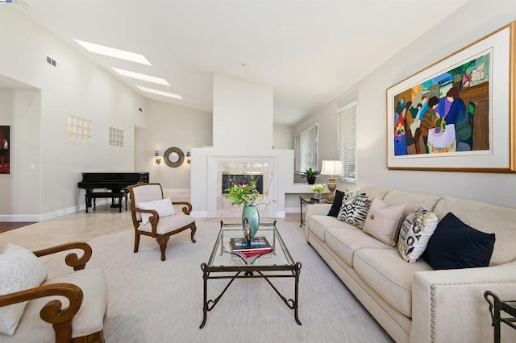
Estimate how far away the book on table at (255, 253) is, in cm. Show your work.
Edge pixels: (238, 253), (272, 249)
Actual span ~ 29.9 cm
Span in pixels = sqrt((272 - 238)**2 + (253 - 249)**2) = 34 px
Focal length ~ 230 px
Depth = focal length * actual span / span in pixels = 230 * 29.9 / 34 = 202.3 cm
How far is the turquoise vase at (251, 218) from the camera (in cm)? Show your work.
Edge pixels: (251, 204), (251, 237)
Actual span ~ 32.4 cm
Span in pixels = 237 - 204 = 33 px
Depth = focal length * actual span / span in pixels = 230 * 32.4 / 33 = 225.8 cm
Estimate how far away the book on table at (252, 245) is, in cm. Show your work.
Edge pixels: (230, 245), (269, 243)
Actual span ~ 36.3 cm
Span in pixels = sqrt((269 - 230)**2 + (245 - 243)**2) = 39 px
Depth = focal length * actual span / span in pixels = 230 * 36.3 / 39 = 214.1 cm
